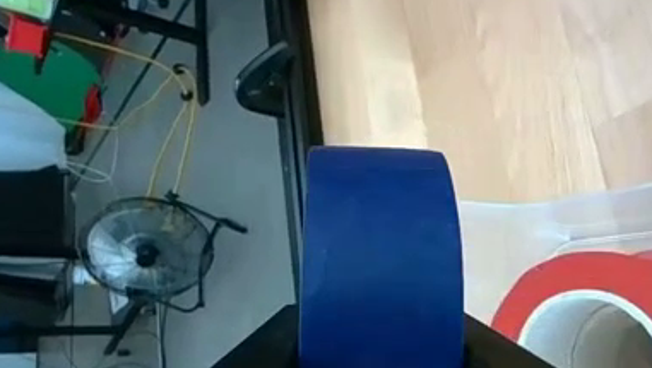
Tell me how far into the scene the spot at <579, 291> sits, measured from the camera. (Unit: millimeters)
Close to 143 mm.

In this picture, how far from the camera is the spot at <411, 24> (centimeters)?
Its depth is about 36.6 cm.

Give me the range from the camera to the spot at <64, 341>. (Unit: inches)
That's 142.7 in.

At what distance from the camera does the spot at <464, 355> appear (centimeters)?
Around 8.3 cm.

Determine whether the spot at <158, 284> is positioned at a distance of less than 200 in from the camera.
yes

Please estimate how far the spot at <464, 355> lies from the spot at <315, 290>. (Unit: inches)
Straight line: 1.0 in.

